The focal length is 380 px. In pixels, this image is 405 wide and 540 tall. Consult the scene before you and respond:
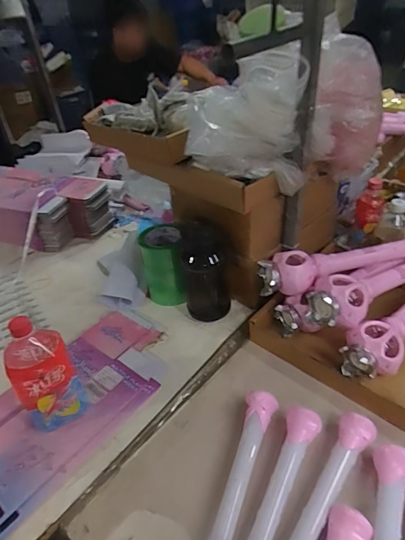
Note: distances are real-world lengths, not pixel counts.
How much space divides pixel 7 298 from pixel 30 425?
0.44m

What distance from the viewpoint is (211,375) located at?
0.74m

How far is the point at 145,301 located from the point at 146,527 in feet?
1.58

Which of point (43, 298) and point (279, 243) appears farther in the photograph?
point (43, 298)

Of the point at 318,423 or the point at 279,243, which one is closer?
the point at 318,423

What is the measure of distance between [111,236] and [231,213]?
590 millimetres

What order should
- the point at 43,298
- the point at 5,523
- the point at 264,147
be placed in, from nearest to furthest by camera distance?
the point at 5,523 < the point at 264,147 < the point at 43,298

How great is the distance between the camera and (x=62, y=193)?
3.762 ft

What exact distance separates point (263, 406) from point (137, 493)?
0.23 metres

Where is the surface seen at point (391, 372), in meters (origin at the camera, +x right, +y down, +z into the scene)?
(0.333, 0.179, 0.675)

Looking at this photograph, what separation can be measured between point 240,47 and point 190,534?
2.123ft

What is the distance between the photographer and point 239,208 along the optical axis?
68.2cm

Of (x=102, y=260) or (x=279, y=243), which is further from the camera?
(x=102, y=260)

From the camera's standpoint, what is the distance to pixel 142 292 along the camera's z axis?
36.68 inches

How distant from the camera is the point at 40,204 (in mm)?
1104

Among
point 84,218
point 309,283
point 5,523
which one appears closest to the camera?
point 5,523

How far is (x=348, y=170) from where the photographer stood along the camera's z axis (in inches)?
30.60

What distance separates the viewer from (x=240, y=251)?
76.1 centimetres

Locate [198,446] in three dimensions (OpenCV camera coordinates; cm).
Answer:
(-0.7, 28.7, 62.3)

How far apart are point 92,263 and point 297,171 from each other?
631mm

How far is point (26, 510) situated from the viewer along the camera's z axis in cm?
56.0

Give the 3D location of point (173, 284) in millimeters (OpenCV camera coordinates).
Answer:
(-66, 35, 888)

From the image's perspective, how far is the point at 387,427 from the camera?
64.1cm
